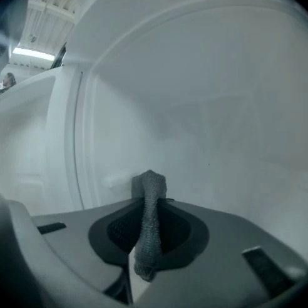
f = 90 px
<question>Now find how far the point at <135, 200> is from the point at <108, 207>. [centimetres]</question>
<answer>Approximately 3.0 centimetres.</answer>
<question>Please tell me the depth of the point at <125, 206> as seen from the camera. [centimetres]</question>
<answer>Approximately 7.7 centimetres.</answer>
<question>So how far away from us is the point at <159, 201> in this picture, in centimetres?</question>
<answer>Approximately 9.4 centimetres.</answer>
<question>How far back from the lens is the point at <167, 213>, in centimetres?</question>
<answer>Approximately 7.6 centimetres.</answer>
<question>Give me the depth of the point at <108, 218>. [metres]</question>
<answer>Approximately 0.055 metres.</answer>
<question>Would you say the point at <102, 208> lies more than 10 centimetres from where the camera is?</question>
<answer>No.</answer>
